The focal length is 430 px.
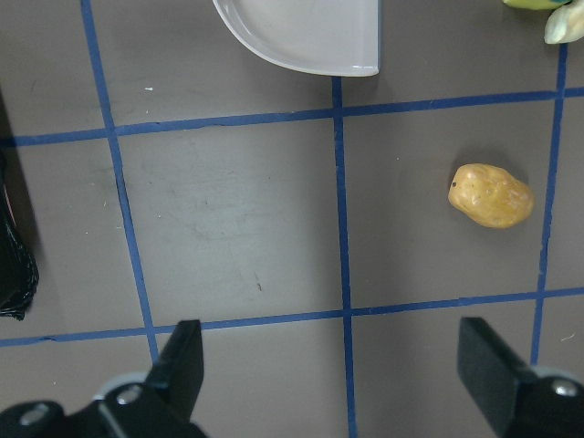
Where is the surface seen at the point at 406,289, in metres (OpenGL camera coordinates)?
(0.128, -0.086, -0.512)

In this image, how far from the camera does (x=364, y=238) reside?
492mm

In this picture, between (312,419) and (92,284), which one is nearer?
(92,284)

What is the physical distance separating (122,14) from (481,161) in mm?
401

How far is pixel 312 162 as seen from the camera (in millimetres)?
464

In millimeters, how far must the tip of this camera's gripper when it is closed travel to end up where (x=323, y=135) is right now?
323

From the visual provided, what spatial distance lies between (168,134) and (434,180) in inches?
11.55

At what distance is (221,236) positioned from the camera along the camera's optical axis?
0.485 metres

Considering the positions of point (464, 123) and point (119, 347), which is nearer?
point (464, 123)

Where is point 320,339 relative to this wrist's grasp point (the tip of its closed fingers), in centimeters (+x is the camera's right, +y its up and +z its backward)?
(1.5, -11.2, -36.8)

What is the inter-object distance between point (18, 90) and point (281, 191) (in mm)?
286

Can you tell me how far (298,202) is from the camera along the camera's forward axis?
18.76 inches

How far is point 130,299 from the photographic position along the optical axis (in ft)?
1.648

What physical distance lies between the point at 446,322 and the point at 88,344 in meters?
0.439

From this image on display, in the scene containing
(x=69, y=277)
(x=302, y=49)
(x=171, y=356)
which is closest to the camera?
(x=171, y=356)

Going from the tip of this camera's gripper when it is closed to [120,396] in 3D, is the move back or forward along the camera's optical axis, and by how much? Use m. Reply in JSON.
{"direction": "back", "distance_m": 0.064}

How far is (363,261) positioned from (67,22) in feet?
1.298

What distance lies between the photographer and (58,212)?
469 mm

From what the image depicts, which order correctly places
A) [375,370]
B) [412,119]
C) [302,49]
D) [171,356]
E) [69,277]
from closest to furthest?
1. [171,356]
2. [302,49]
3. [412,119]
4. [69,277]
5. [375,370]

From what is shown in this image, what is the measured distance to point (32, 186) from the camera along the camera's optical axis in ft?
1.509

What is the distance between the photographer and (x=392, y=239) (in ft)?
1.618

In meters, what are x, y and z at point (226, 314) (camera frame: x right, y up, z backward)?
(-0.087, -0.116, -0.512)

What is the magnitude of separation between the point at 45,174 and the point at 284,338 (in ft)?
1.072

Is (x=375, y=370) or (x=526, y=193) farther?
(x=375, y=370)

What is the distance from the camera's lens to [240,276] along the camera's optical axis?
1.638 feet

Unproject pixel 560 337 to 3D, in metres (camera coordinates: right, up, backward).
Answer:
(0.331, -0.151, -0.540)

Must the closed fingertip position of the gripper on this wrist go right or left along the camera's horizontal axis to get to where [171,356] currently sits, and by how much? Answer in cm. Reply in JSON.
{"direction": "left", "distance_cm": 4.6}
